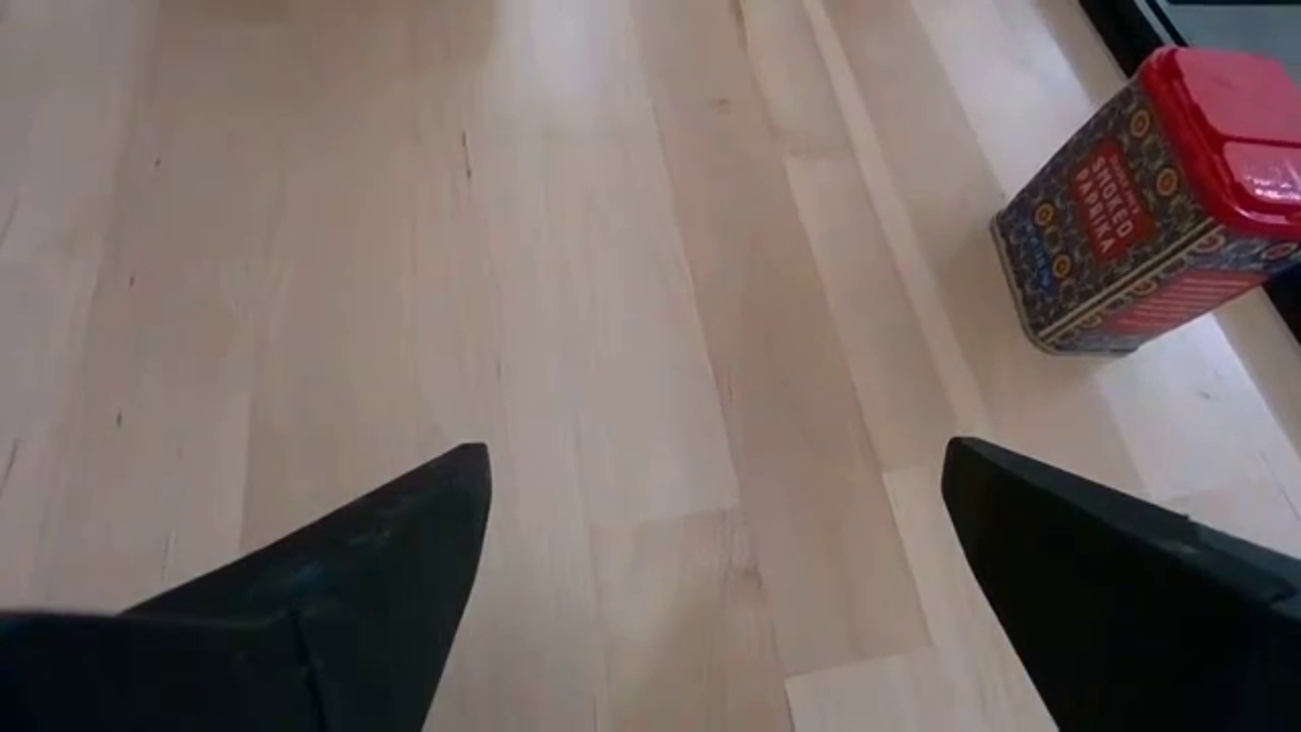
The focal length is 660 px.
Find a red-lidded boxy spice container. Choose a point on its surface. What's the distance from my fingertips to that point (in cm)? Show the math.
Where the fingertips would meet: at (714, 482), depth ≈ 10.9 cm
Red-lidded boxy spice container: at (1149, 226), depth ≈ 19.6 cm
Ahead = object depth - fingertip depth = 19.6 - 10.9 = 8.7 cm
Right of the fingertips ≈ 13.9 cm
Down from the fingertips ≈ -6.1 cm
Distance = √(ahead² + right² + down²) = √(8.7² + 13.9² + (-6.1)²) = 17.5 cm
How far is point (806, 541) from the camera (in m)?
0.198
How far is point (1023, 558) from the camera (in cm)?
8.7
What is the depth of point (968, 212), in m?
0.266
